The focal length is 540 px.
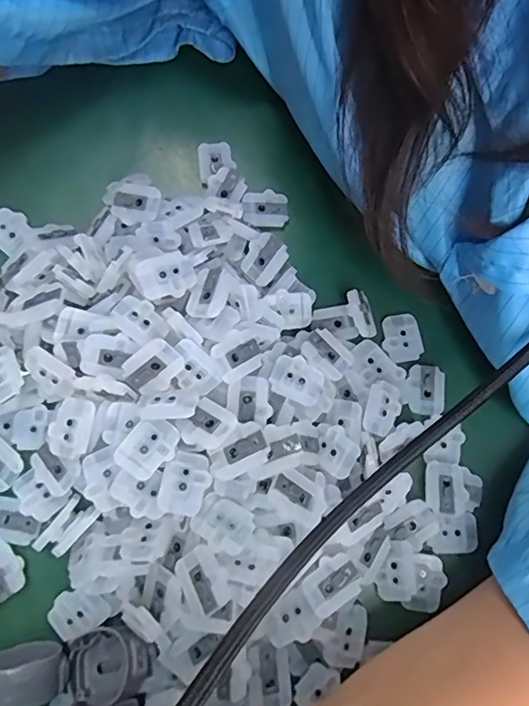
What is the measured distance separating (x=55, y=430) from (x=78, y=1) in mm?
177

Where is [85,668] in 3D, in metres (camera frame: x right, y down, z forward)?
(-0.065, 0.115, 0.214)

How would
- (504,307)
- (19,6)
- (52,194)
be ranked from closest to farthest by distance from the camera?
(504,307), (19,6), (52,194)

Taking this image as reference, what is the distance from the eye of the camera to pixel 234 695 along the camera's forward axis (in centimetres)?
20.2

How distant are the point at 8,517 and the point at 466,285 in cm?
20.3

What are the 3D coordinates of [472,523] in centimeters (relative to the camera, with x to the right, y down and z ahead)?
(8.9, 7.2, 23.1)

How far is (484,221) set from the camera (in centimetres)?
20.0

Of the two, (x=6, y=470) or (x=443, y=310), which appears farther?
(x=443, y=310)

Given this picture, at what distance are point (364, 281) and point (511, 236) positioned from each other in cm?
8.7

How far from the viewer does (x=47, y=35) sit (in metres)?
0.219

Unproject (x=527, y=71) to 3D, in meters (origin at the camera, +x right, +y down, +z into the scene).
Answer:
(0.083, -0.089, 0.158)

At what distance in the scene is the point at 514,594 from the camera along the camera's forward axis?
0.187 metres

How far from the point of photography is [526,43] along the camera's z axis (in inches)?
6.12

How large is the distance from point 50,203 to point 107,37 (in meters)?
0.085

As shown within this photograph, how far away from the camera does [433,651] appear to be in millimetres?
187

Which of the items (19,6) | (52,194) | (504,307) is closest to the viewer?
(504,307)

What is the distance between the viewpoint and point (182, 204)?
233 millimetres

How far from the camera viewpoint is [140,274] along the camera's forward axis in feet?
0.691

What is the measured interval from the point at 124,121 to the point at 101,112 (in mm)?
11

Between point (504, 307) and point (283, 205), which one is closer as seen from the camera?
point (504, 307)

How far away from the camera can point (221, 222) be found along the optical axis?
230 millimetres

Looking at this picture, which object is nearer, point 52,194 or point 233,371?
point 233,371

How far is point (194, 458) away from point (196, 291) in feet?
0.210
